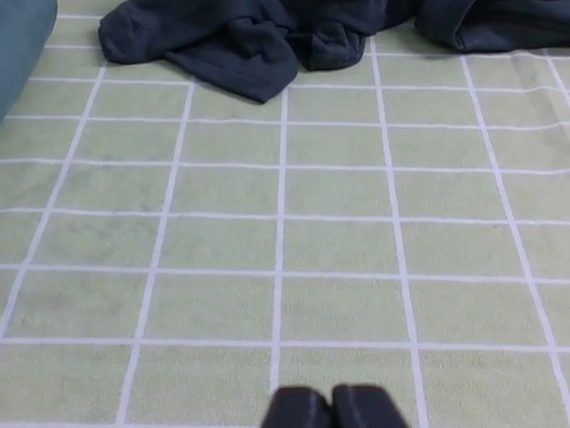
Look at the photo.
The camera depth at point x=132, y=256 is 401 mm.
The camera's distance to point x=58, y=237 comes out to 409 mm.
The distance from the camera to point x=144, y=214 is 425 mm.
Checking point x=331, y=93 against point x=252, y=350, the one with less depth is point x=252, y=350.
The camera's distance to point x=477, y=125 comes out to 496 mm.
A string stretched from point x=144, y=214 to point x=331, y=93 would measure 144 mm.
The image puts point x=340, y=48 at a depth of 535 mm.
